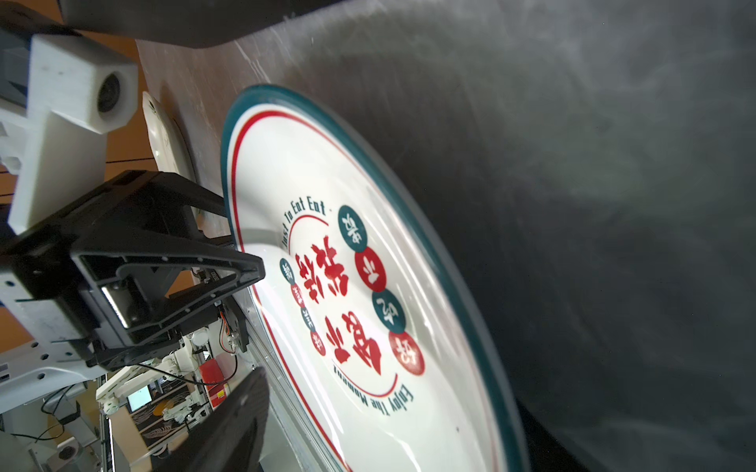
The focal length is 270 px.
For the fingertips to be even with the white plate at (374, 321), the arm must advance 2.8 centimeters.
